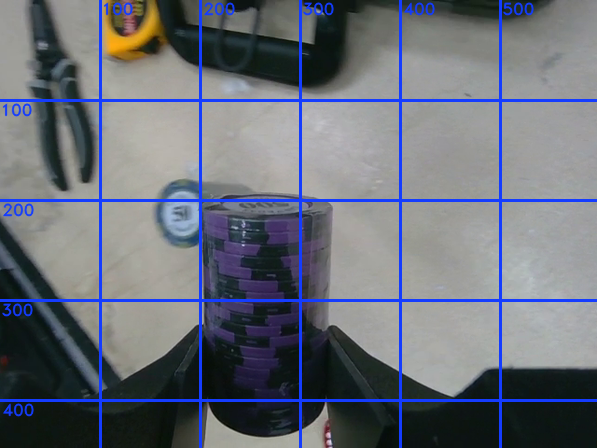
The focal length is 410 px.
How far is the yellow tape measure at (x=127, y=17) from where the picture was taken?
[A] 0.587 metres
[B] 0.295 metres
B
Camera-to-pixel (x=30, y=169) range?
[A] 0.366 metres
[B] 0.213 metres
A
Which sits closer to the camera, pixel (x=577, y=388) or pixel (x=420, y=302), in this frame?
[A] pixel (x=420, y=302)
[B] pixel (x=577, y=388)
B
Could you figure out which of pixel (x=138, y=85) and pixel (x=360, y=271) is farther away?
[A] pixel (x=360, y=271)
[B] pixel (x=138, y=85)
B
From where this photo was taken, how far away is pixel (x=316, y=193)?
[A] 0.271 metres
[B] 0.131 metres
A
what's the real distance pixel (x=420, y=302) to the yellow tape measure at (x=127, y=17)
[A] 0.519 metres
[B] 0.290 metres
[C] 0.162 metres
B
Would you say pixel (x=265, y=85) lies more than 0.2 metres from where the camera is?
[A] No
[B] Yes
B
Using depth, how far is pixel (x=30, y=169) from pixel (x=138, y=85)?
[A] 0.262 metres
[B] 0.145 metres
B
